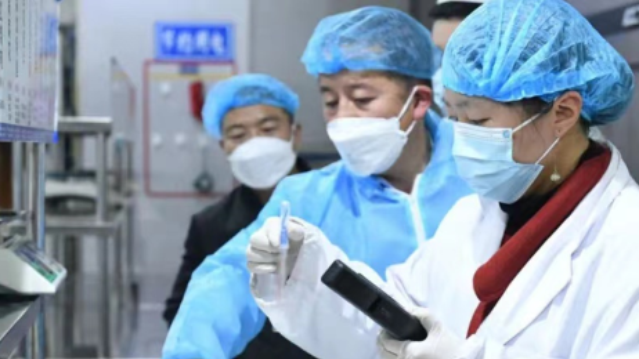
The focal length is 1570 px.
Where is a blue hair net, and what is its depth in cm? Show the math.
Position in the image: (371, 44)
Edge pixels: (307, 43), (433, 44)
Size in pixels = sqrt((433 - 307)^2 + (44 - 43)^2) = 126 px
Physical size: about 21.2 cm
Depth = focal length * physical size / size in pixels = 1570 * 21.2 / 126 = 264.2 cm
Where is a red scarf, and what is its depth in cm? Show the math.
Position in the image: (533, 236)
Edge pixels: (468, 334), (607, 149)
Size in pixels = sqrt((607 - 468)^2 + (334 - 149)^2) = 231 px
Physical size: about 31.4 cm
Depth = focal length * physical size / size in pixels = 1570 * 31.4 / 231 = 213.4 cm
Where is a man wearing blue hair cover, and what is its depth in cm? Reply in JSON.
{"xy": [360, 222], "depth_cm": 262.0}
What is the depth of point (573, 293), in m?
2.043
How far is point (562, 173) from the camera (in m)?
2.152
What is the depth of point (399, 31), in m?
2.652
